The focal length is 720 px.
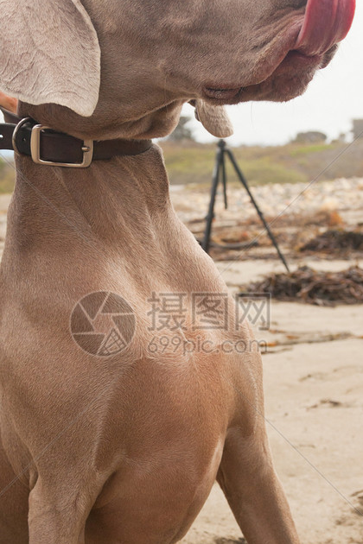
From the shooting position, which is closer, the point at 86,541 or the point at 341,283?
the point at 86,541

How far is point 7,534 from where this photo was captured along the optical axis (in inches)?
74.7

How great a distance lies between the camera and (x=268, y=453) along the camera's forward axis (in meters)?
1.72

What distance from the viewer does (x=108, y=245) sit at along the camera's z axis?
160cm

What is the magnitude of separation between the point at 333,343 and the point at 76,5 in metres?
3.28

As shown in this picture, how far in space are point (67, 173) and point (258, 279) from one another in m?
5.30

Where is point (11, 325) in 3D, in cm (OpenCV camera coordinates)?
(-38, 12, 159)

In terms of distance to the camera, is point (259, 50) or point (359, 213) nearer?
point (259, 50)

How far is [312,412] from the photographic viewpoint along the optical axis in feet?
10.9

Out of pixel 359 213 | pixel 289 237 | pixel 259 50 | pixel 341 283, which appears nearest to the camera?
pixel 259 50

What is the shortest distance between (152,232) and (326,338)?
3154 mm

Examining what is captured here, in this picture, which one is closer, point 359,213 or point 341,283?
point 341,283

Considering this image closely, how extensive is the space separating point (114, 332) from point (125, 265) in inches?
7.1

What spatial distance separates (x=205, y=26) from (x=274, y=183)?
22.6 meters

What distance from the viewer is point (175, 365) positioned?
152 cm

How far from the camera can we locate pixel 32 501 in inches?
59.4

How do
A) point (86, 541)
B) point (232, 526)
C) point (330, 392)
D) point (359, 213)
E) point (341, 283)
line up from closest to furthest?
1. point (86, 541)
2. point (232, 526)
3. point (330, 392)
4. point (341, 283)
5. point (359, 213)

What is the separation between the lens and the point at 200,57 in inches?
60.1

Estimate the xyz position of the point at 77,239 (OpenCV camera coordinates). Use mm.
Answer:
(-228, -70, 1588)

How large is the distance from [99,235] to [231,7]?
0.54 meters

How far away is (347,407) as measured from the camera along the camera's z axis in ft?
11.0

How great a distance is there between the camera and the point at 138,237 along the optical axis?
166 cm

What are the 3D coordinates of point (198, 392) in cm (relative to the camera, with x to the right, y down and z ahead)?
(4, 26, 152)
